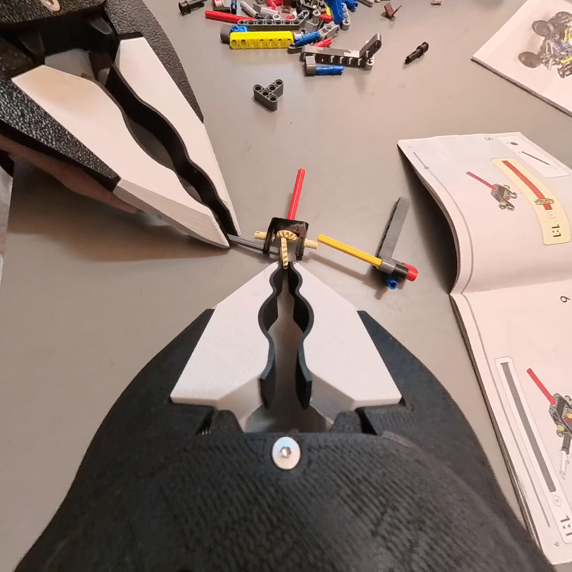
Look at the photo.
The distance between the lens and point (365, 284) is 16cm.
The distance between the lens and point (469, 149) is 18cm.
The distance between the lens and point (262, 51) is 21cm.
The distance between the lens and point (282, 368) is 14cm.
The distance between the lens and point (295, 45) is 21cm.
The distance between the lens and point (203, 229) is 14cm.
